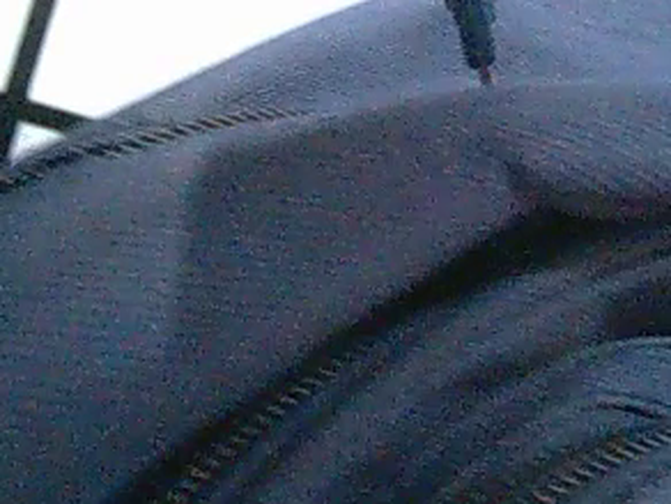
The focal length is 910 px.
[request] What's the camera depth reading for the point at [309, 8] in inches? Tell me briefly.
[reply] Close to 6.9 inches.
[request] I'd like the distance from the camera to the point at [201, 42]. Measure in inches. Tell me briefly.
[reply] Around 6.5 inches.
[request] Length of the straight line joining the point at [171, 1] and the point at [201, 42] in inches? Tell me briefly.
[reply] roughly 0.4 inches
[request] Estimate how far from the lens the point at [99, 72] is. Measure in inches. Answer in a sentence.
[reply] I'd estimate 6.3 inches.
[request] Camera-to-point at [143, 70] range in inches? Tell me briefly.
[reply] About 6.4 inches from the camera.
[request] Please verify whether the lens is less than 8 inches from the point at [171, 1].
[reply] Yes
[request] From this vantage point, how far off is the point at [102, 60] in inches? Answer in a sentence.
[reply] I'd estimate 6.3 inches.
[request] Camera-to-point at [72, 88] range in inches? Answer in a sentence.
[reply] I'd say 6.2 inches.
